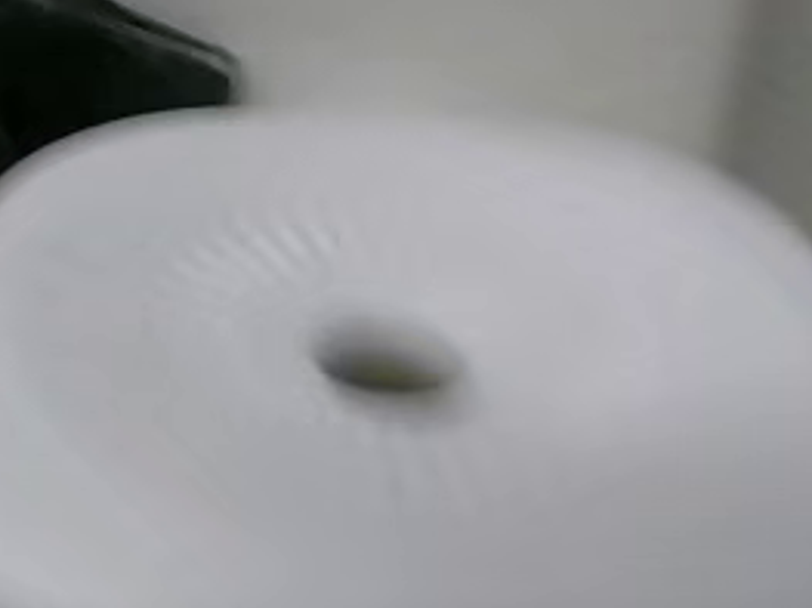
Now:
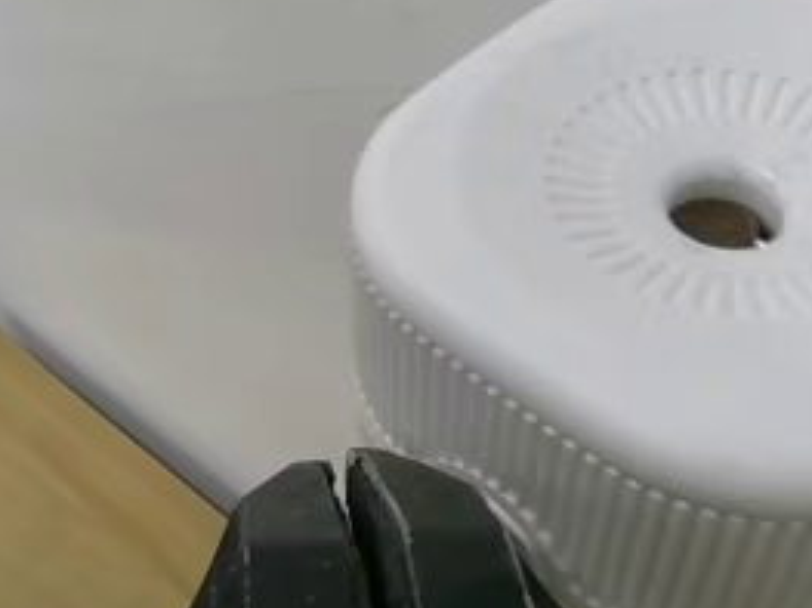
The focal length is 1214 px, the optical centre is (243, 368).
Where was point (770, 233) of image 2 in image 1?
moved
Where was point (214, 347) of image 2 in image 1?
out of view
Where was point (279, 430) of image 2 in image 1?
out of view
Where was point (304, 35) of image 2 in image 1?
out of view
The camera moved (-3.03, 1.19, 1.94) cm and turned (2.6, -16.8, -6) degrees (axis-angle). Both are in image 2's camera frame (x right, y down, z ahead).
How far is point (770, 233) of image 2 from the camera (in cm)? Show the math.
In image 1: it moved, so can't triangulate
Estimated depth ≈ 9.9 cm
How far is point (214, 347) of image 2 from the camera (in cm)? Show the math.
In image 1: out of view, so can't triangulate
Estimated depth ≈ 40.2 cm
